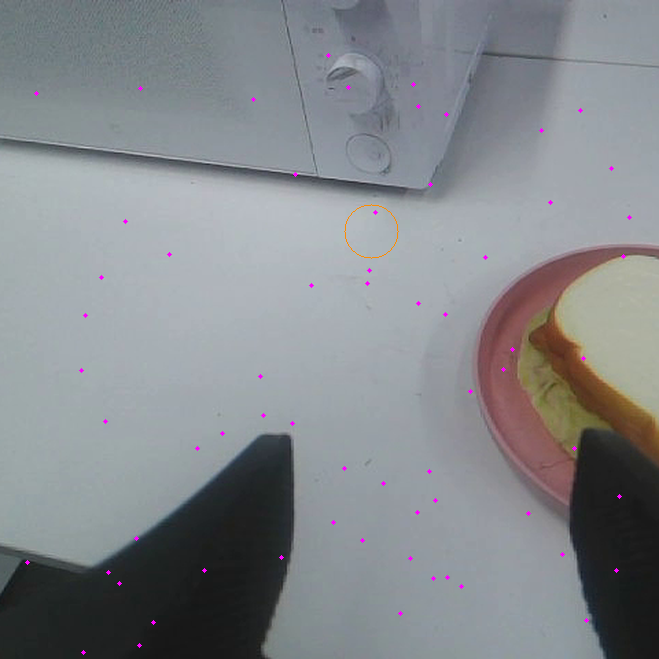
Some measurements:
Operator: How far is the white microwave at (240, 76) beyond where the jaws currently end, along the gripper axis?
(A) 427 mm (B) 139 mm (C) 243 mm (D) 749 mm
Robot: A
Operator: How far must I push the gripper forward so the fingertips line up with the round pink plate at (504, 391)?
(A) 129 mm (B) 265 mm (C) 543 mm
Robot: B
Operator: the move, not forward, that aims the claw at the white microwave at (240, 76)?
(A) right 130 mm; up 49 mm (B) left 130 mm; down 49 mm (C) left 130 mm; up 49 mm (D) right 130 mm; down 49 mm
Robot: C
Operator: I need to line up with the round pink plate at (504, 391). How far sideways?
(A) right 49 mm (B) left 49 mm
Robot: A
